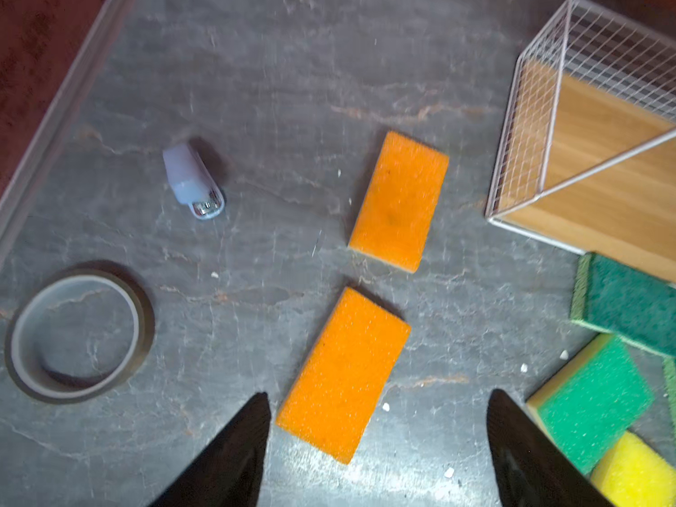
- the orange sponge at pixel [332, 401] width (real) (meters): 0.068
- camera range to the yellow sponge at pixel [634, 478] (meters): 0.289
- the yellow sponge at pixel [634, 478]–the orange sponge at pixel [332, 401] distance (meters): 0.299
